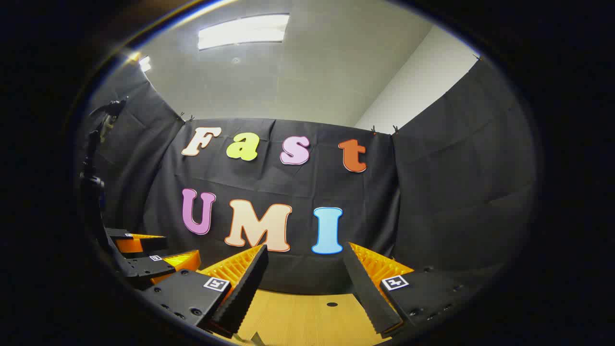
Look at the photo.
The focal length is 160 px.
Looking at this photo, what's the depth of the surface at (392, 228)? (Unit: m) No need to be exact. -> 0.83
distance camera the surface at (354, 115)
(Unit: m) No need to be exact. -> 2.74
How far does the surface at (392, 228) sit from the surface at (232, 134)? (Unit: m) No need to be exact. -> 1.40
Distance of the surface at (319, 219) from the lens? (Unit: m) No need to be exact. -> 0.85
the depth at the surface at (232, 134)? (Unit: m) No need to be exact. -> 1.09
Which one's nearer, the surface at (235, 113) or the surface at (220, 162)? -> surface at (220, 162)
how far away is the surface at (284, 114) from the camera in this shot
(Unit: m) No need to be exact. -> 2.88
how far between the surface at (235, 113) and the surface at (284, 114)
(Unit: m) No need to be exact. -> 1.10
